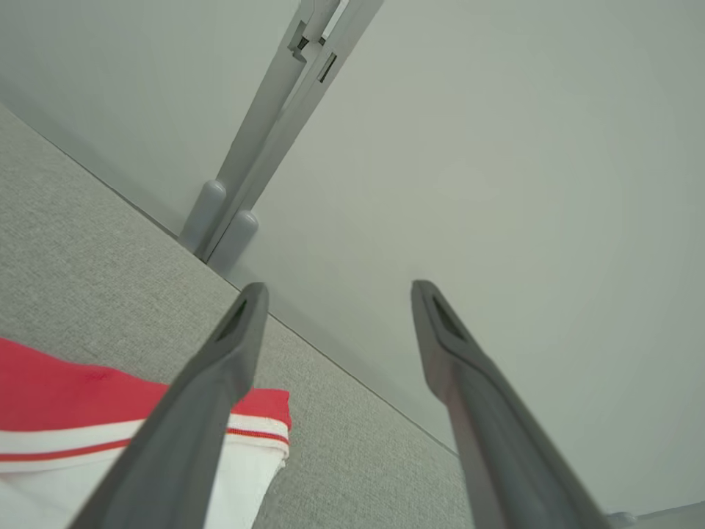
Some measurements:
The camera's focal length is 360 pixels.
How much farther the surface at (607, 435) is than the surface at (441, 466) from the camera: 12.6 in.
As the crow flies, the surface at (37, 377) to the surface at (607, 435) is 32.4 in.
The photo places the surface at (520, 336) at a depth of 23.3 in.
Between the surface at (269, 175) and the surface at (534, 91), the nearer to the camera turns out to be the surface at (534, 91).
As far as I can tell, the surface at (37, 377) is 6.4 in from the camera.
In camera coordinates, the surface at (236, 490) has a depth of 8.1 in.
